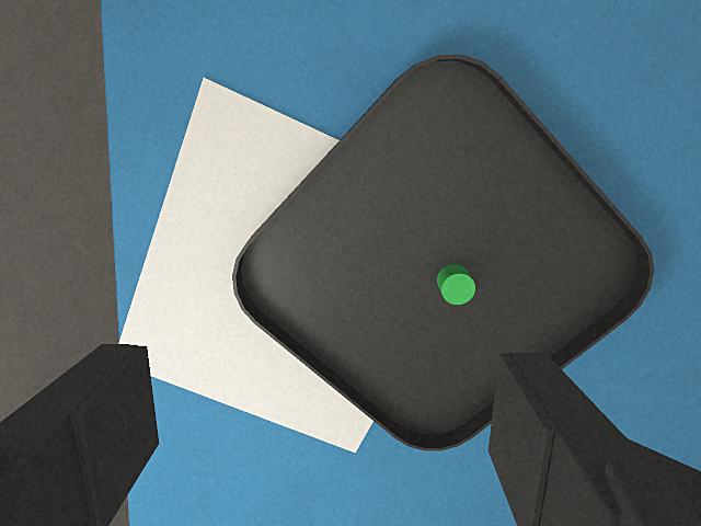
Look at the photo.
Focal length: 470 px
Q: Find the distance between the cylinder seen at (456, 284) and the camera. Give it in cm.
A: 35.4 centimeters
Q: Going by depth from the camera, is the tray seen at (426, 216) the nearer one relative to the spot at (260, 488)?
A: yes
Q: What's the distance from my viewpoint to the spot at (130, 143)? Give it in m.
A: 0.349 meters
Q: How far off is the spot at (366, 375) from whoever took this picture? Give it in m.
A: 0.407 meters
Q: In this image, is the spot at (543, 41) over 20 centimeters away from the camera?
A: yes
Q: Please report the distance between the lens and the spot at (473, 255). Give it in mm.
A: 368 millimeters
